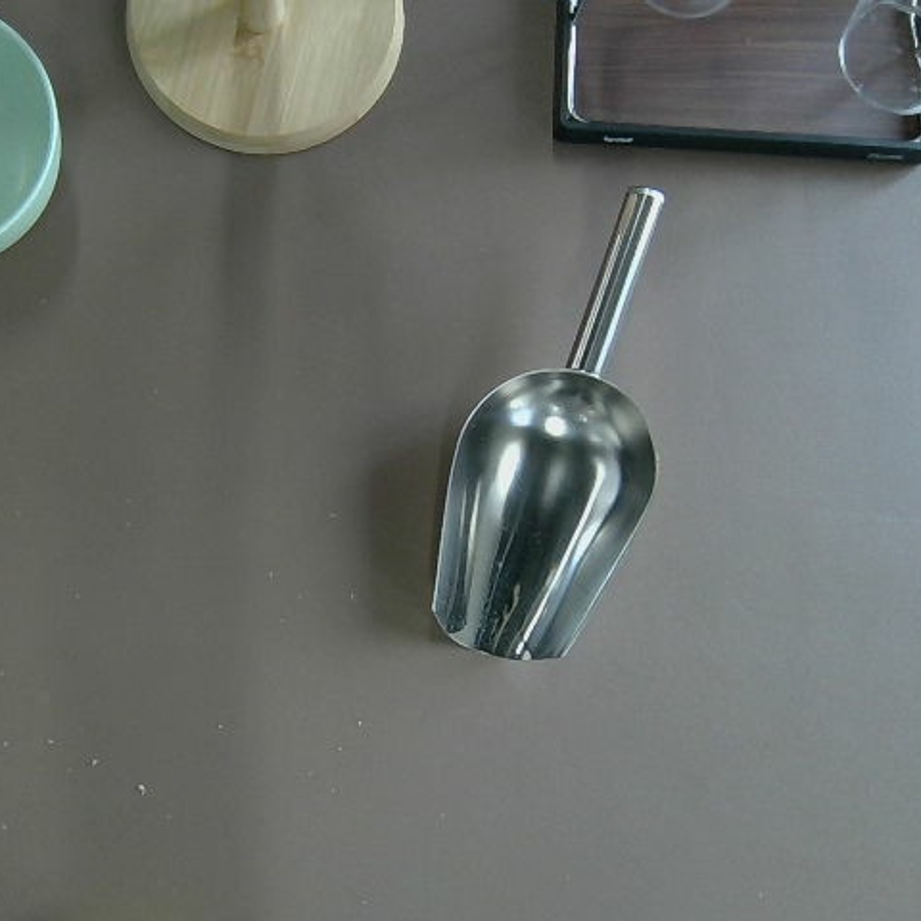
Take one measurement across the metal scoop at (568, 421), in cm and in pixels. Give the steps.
Actual size ≈ 8.4 cm
Opposite edges: (494, 390), (654, 458)
Size in pixels = sqrt((654 - 494)^2 + (458 - 390)^2) = 174 px
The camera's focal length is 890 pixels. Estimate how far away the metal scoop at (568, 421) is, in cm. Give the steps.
Depth = focal length * actual size / size in pixels = 890 * 8.4 / 174 = 43.0 cm
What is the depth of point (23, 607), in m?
0.45
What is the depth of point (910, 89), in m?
0.49
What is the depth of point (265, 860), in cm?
44.1
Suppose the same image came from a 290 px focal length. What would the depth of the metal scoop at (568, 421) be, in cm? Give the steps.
Depth = focal length * actual size / size in pixels = 290 * 8.4 / 174 = 14.0 cm
